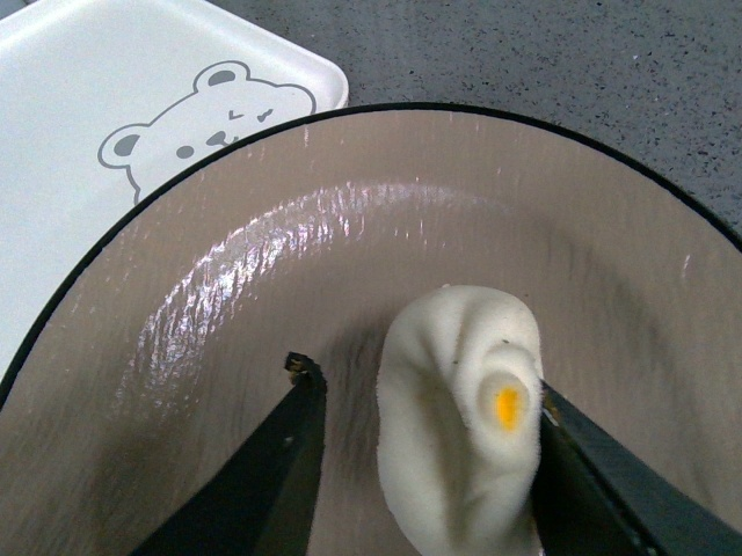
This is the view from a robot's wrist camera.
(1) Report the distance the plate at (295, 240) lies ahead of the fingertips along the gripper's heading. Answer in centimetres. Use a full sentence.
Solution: Projected onto the approach axis, the distance from the fingertips to the plate at (295, 240) comes to 7.4 cm.
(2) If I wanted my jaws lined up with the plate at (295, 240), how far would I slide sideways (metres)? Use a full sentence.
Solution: Measured sideways from the fingers, the position of the plate at (295, 240) is 0.036 m left.
